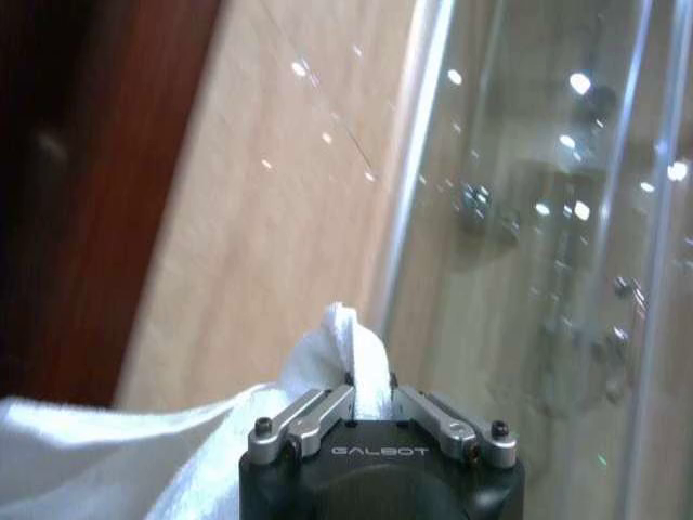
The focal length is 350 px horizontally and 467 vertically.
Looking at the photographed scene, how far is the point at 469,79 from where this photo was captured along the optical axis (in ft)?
2.578

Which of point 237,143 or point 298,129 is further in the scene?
point 298,129

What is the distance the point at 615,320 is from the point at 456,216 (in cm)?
30.4

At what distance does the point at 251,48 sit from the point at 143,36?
0.093 meters

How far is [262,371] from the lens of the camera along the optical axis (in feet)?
1.358

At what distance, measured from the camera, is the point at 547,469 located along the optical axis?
1.934 ft

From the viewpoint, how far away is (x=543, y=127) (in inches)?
27.66

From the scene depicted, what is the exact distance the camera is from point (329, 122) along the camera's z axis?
1.488 ft

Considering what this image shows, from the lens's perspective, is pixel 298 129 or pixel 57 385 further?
pixel 298 129

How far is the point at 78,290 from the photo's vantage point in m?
0.258

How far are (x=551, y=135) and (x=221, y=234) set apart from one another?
0.649 metres

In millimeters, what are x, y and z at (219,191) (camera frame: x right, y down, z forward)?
(-123, -50, 324)

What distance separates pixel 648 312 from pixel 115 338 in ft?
2.421

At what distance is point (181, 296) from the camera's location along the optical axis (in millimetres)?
306

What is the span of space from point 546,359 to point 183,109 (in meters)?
0.619

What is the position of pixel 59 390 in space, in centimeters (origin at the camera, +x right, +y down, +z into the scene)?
(-21.2, 6.9, 25.3)

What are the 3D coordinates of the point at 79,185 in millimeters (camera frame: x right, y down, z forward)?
(-206, -44, 263)

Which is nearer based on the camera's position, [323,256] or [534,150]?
[323,256]

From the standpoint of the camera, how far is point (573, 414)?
1.943ft

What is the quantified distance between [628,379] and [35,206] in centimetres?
79.7

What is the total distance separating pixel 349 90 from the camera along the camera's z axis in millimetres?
482

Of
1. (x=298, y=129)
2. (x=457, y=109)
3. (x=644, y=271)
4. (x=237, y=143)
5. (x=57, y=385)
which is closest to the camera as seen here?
(x=57, y=385)

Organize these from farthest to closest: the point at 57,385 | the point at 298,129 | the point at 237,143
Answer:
the point at 298,129, the point at 237,143, the point at 57,385
